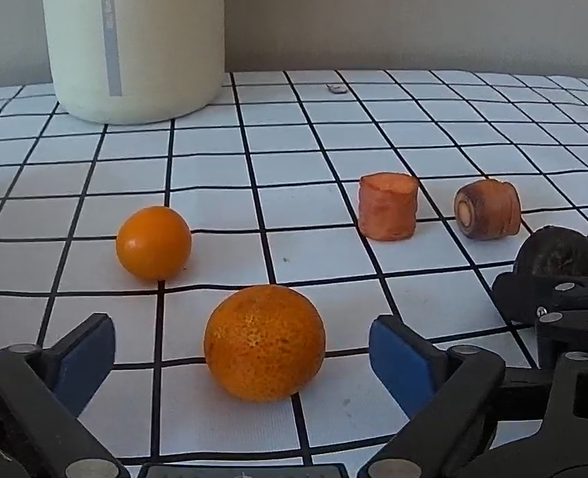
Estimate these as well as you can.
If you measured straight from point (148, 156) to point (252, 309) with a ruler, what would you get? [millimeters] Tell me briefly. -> It's about 180 mm.
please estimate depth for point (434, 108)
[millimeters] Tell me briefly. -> Close to 392 mm.
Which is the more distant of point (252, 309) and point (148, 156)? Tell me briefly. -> Point (148, 156) is farther.
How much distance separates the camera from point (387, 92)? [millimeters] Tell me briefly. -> It's about 415 mm away.
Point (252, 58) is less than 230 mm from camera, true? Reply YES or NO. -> NO
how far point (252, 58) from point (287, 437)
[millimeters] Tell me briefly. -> About 378 mm apart.
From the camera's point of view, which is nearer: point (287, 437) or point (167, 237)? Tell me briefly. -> Point (287, 437) is closest.
